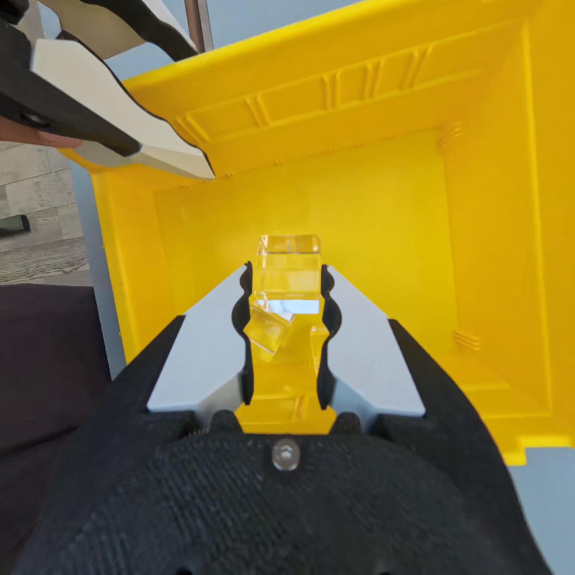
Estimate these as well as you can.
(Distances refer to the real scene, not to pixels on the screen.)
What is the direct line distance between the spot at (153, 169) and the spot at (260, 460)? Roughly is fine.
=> 23 cm.
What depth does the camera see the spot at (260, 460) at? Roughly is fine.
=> 5 cm.
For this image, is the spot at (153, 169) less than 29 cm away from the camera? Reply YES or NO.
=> YES.
